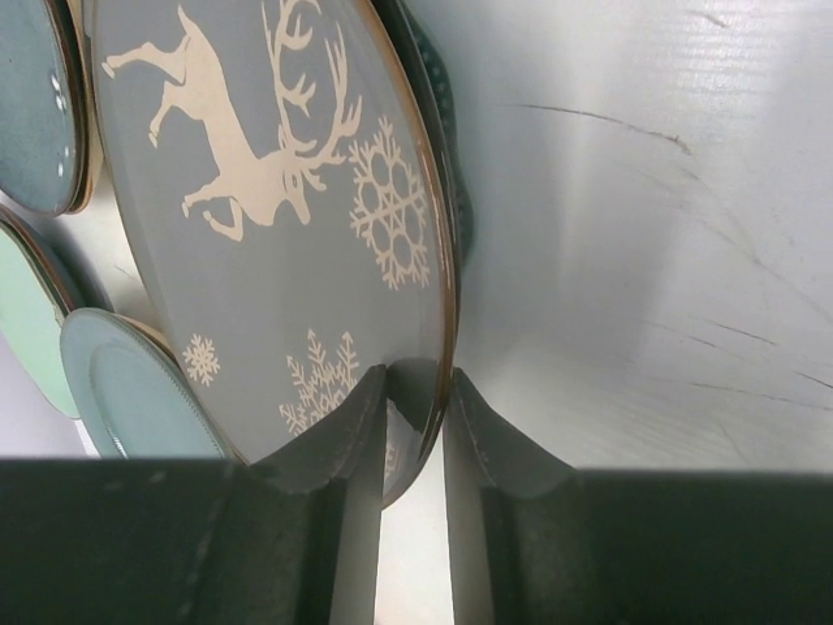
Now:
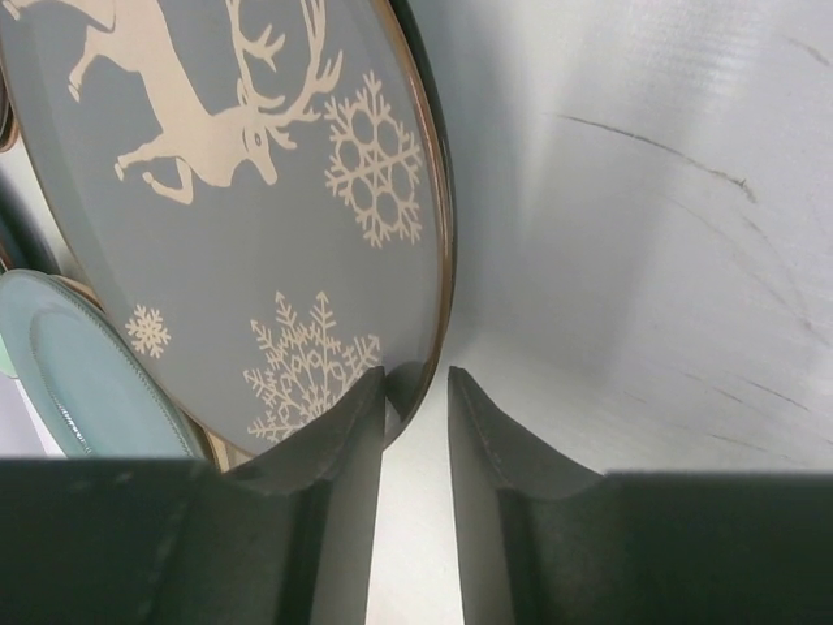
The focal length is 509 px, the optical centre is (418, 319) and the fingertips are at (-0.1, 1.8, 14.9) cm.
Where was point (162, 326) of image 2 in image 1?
[213, 355]
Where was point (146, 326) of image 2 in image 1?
[200, 354]
